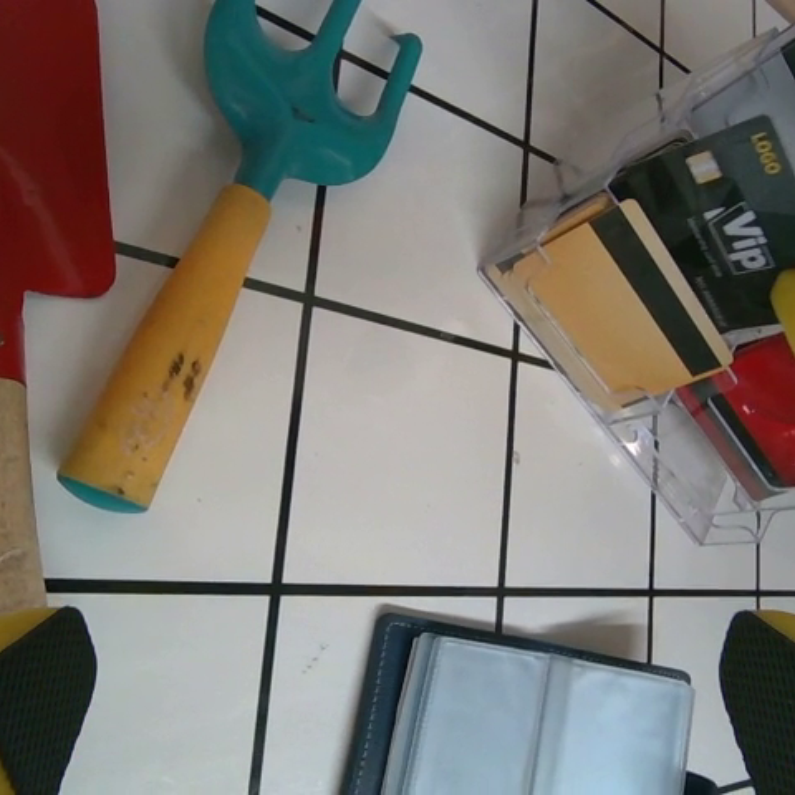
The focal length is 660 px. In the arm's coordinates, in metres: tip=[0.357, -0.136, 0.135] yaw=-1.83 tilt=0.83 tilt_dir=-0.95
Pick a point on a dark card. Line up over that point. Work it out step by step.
Dark card: pixel (722, 202)
Where the gripper would land: (162, 565)
Error right in the picture ≈ 0.167 m
Error up in the picture ≈ 0.127 m
Picture right, in the arm's axes = (cos(yaw), sin(yaw)) = (cos(-1.83), sin(-1.83)) = (-0.256, -0.967)
Picture up, in the arm's axes = (-sin(yaw), cos(yaw)) = (0.967, -0.256)
Move = error right * picture right + error up * picture up = 0.167 * (-0.256, -0.967) + 0.127 * (0.967, -0.256) = (0.080, -0.194) m
Goal = tip + move = (0.357, -0.136) + (0.080, -0.194) = (0.437, -0.330) m
Length of the move = sqrt(0.080^2 + (-0.194)^2) = 0.210 m
Lined up before the move (within 0.02 m)? 0.210 >= 0.02, so no
